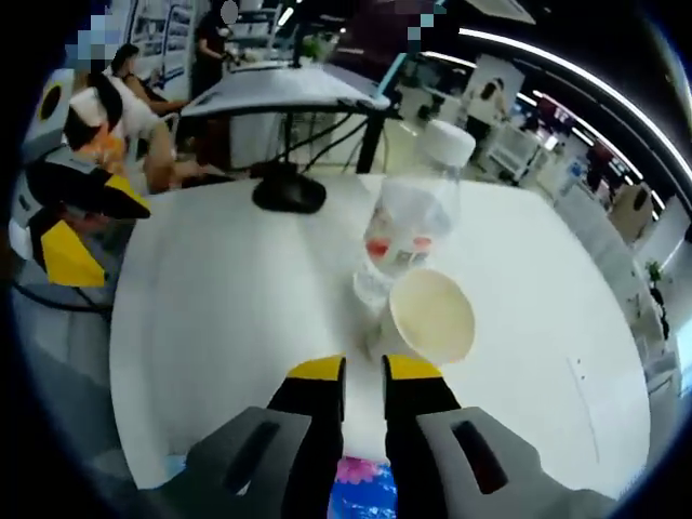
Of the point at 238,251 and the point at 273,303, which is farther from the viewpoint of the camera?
the point at 238,251

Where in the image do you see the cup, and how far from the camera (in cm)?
(433, 314), 16.4 cm

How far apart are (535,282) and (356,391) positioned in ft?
1.167

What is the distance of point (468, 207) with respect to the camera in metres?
0.414

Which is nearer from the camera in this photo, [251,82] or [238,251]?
[238,251]

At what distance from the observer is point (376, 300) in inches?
8.51

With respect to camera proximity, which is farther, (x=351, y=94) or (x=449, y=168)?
(x=351, y=94)

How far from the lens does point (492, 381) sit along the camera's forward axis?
7.40 inches

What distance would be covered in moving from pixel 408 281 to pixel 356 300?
0.270 feet

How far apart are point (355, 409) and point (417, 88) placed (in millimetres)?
4632

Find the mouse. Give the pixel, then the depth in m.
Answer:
(289,195), 0.276 m

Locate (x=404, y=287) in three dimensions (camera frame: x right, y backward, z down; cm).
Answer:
(3.3, -15.7, 2.4)

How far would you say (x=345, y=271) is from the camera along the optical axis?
0.245 metres

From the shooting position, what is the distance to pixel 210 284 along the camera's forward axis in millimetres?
194

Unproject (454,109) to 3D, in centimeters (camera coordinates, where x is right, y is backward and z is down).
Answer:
(154.6, -289.8, -228.6)

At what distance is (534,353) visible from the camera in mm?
219

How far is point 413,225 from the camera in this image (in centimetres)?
14.1

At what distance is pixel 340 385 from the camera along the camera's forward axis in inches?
3.03

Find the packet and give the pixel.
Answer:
(362, 487)

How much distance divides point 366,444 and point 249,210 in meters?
0.291
